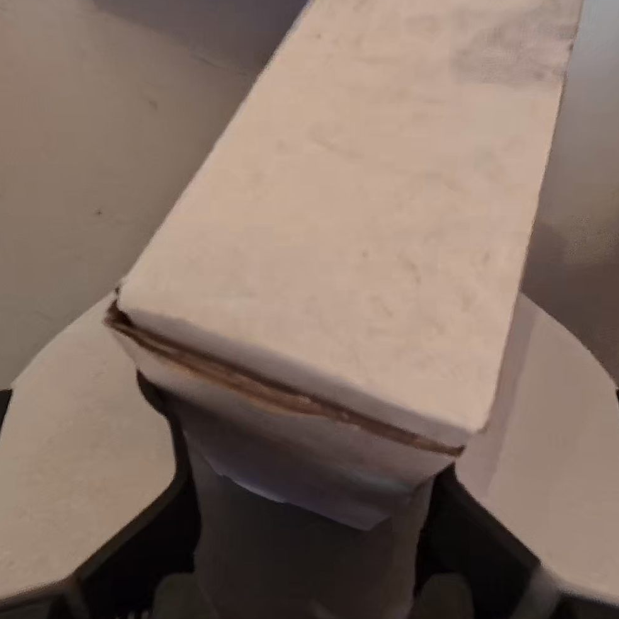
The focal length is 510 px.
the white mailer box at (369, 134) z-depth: 0.082 metres
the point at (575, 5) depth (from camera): 0.096 metres
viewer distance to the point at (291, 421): 0.074 metres
